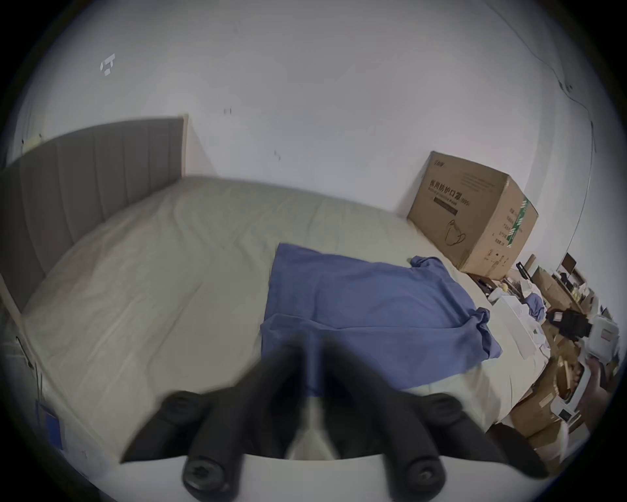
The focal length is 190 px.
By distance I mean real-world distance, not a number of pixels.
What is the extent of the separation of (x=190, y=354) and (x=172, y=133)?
1.045 metres

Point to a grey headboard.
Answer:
(84, 176)

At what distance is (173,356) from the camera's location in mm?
193

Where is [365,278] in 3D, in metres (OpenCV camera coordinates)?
(0.133, 0.070, 0.463)

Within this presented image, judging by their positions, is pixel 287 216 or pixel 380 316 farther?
pixel 287 216

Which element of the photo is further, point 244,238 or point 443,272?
point 443,272

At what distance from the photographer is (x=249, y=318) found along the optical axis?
0.964ft

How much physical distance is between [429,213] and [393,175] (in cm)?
32.3

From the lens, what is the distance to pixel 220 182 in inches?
34.18

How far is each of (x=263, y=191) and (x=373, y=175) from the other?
65.3cm

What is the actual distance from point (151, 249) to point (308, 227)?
0.490 m

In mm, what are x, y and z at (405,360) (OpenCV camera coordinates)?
(166, 197, 273)

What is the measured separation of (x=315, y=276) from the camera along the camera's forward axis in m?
0.425

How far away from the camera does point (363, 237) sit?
0.680 m

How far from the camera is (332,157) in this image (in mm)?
963

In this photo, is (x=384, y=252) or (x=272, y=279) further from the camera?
(x=384, y=252)

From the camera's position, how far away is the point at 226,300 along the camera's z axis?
311 mm

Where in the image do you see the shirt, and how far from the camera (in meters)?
[373,306], 0.386 meters

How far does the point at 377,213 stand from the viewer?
99.9 centimetres
